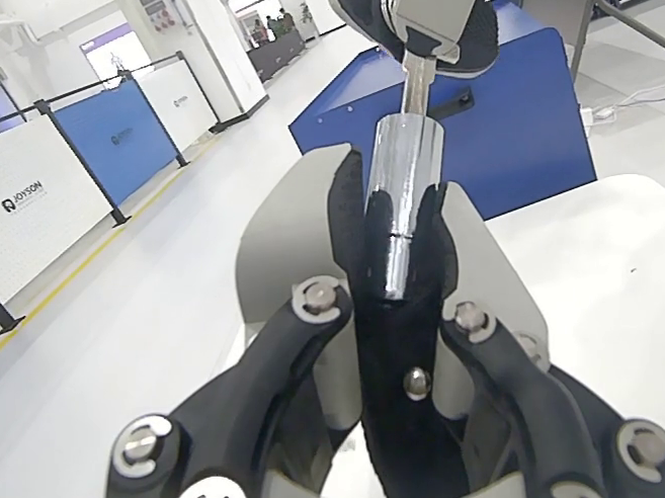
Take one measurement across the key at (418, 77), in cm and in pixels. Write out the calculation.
True span ≈ 1.8 cm
Endpoints: (417, 113), (419, 57)
Span in the image = √((419 - 417)² + (113 - 57)²) = 56 px
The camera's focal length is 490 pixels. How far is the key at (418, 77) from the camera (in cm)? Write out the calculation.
Distance from the camera = focal length · true span / span in the image = 490 · 1.8 / 56 = 15.8 cm
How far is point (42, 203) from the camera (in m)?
3.45
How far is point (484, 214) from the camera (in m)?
0.74
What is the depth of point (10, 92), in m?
5.90
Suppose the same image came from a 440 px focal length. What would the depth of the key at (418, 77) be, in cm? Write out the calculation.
Distance from the camera = focal length · true span / span in the image = 440 · 1.8 / 56 = 14.1 cm
